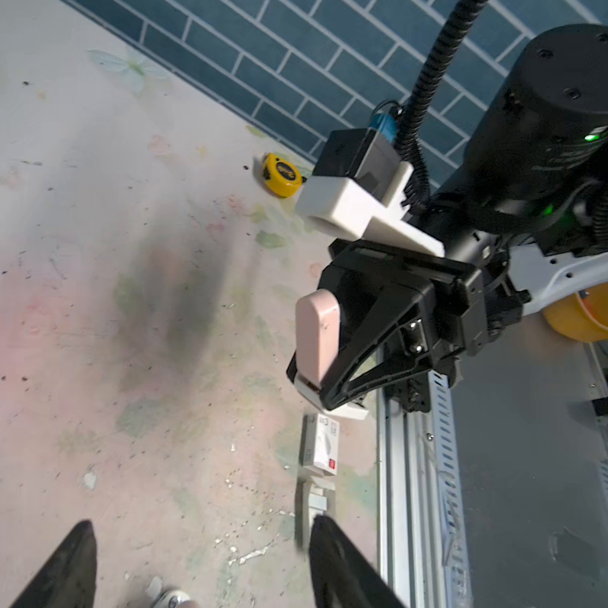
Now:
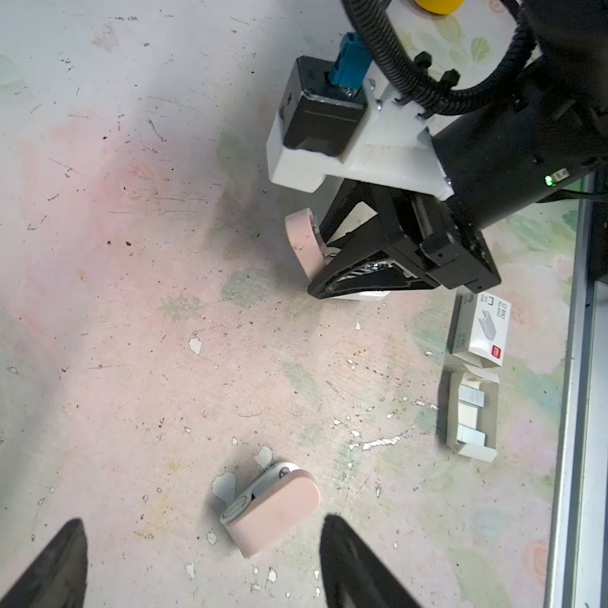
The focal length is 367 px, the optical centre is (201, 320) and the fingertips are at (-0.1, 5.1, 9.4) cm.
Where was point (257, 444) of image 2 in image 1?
[148, 576]
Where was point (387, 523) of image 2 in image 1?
out of view
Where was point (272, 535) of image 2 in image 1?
out of view
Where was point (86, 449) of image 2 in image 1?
out of view
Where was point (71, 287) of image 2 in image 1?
out of view
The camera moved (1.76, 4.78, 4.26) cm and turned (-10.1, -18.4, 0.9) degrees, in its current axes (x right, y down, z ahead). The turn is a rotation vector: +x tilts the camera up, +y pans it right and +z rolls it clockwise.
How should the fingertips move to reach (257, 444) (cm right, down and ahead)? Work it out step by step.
In image 1: (148, 576)
Lens distortion: small, but non-square pixels can throw off triangulation
Depth by eye ≈ 27.5 cm
Right of the camera ≈ 4.2 cm
Down from the camera ≈ 8.7 cm
Offset = (right, down, depth) − fingertips = (4.2, 8.7, 27.5) − (-0.1, 5.1, 9.4) = (4.3, 3.6, 18.1) cm
Between the fingers? no
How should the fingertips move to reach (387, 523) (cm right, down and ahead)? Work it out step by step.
In image 1: out of view, so can't triangulate
Depth by eye ≈ 27.1 cm
Right of the camera ≈ 13.8 cm
Down from the camera ≈ 14.0 cm
Offset = (right, down, depth) − fingertips = (13.8, 14.0, 27.1) − (-0.1, 5.1, 9.4) = (13.9, 8.9, 17.7) cm
Between the fingers? no
